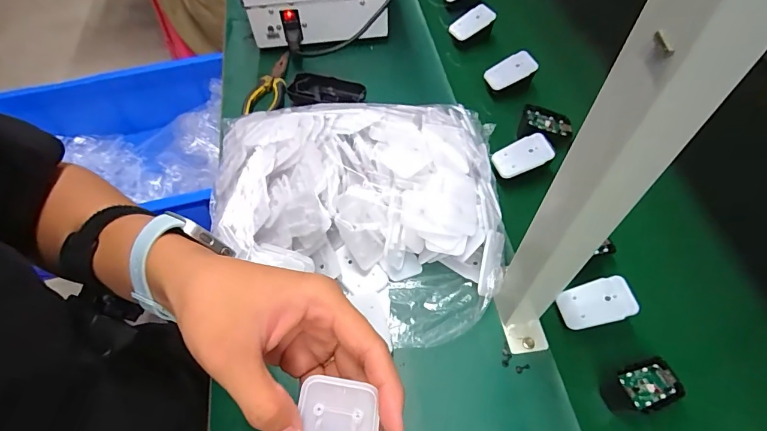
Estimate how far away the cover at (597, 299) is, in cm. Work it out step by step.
Opposite edges: (561, 317), (632, 292)
True size: about 7.6 cm
Apparent size = sqrt((632 - 561)^2 + (317 - 292)^2) = 75 px
Focal length: about 410 px
Depth = focal length * true size / apparent size = 410 * 7.6 / 75 = 41.5 cm
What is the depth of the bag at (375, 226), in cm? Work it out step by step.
Opposite edges: (210, 226), (503, 226)
True size: about 33.2 cm
Apparent size = 503 - 210 = 293 px
Depth = focal length * true size / apparent size = 410 * 33.2 / 293 = 46.5 cm
